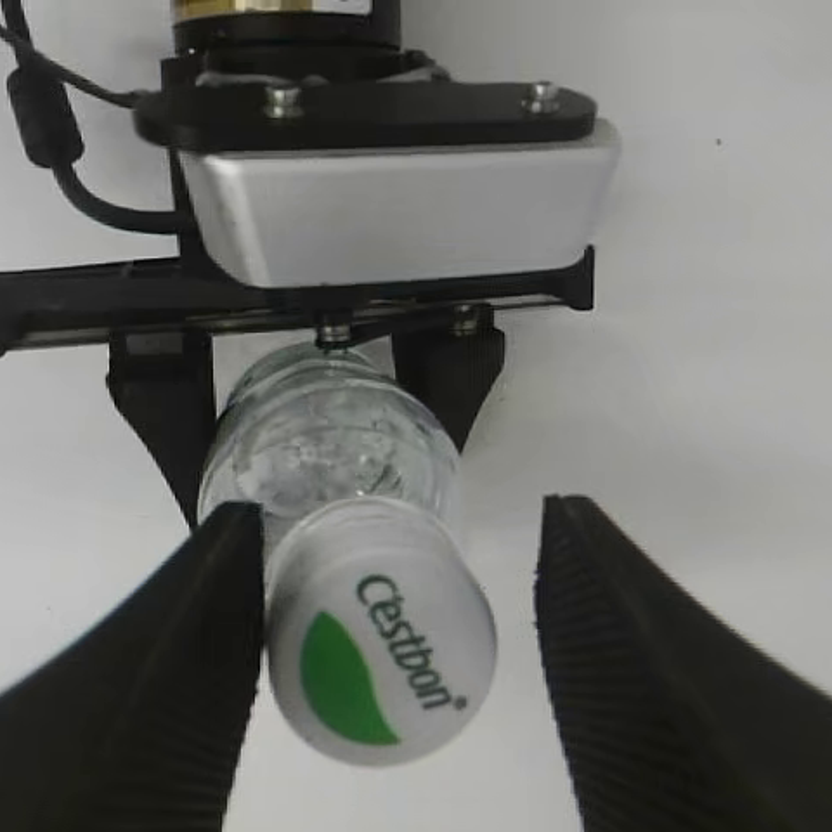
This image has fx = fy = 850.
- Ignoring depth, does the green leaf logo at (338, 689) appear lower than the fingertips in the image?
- Yes
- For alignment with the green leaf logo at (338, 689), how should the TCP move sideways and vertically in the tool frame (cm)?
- Left 0.9 cm, then down 0.7 cm
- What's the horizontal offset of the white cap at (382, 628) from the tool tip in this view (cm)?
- Left 0.3 cm
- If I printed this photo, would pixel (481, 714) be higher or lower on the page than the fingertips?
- Lower
